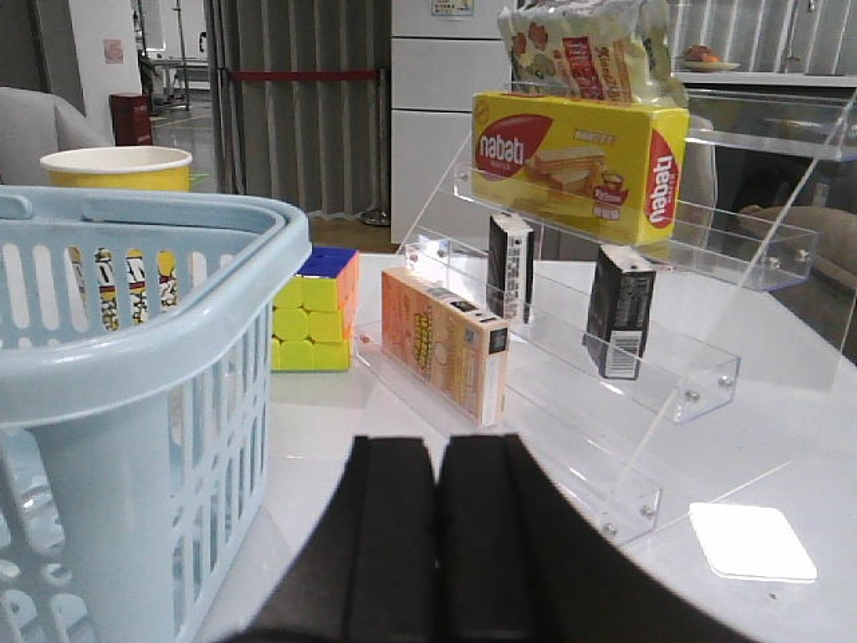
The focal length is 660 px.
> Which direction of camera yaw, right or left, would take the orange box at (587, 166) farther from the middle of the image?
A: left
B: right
A
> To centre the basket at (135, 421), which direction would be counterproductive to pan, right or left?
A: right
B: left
A
